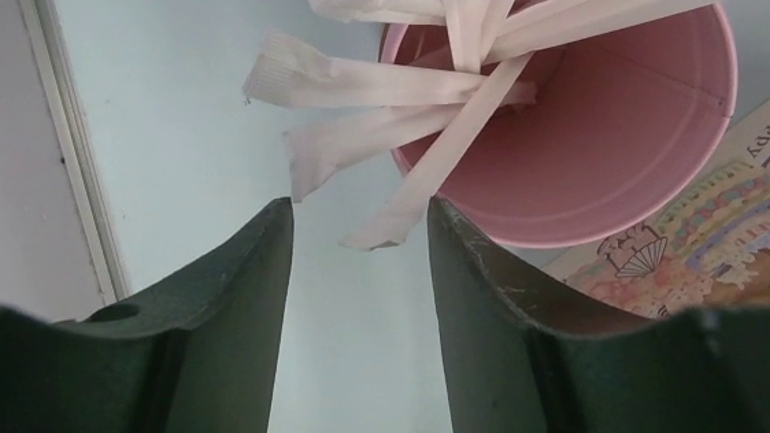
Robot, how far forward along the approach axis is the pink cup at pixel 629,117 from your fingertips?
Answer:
0.059m
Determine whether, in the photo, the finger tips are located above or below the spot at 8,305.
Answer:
above
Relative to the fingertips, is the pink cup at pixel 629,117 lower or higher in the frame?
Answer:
higher
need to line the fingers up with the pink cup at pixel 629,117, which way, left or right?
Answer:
right
